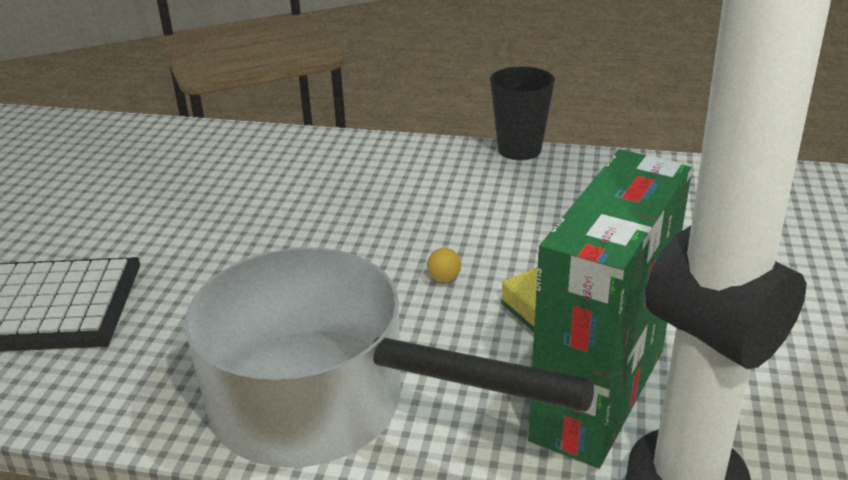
**Question:** I need the actual distance from the cup at 521,110 to the pot at 318,332, not the on-screen one.
**Answer:** roughly 0.393 metres

**Question:** How much farther than the spot at pixel 558,395 is the ball at 444,264 from the camera?
**Answer:** roughly 0.281 metres

**Question:** Tell me by how much the spot at pixel 583,72 is farther from the camera than the cup at 521,110.
**Answer:** roughly 2.338 metres

